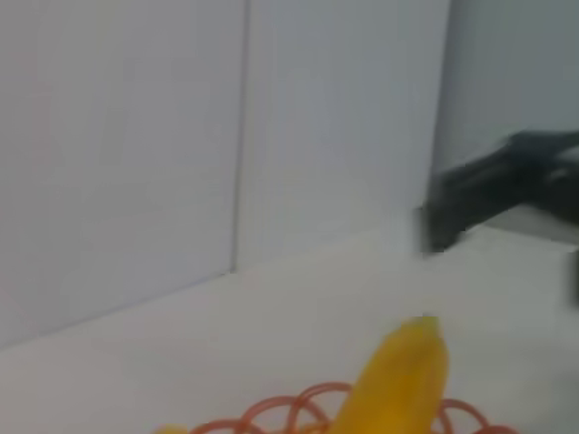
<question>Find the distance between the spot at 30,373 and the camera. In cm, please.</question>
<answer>approx. 48.9 cm</answer>
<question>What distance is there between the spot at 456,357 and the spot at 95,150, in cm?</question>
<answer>approx. 28.1 cm</answer>
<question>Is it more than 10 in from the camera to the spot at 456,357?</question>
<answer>yes</answer>
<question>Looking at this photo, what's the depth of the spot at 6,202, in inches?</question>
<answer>approx. 19.5 in</answer>
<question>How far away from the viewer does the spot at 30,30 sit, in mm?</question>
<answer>approx. 483 mm</answer>
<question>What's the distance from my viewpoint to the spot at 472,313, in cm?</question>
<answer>approx. 64.3 cm</answer>
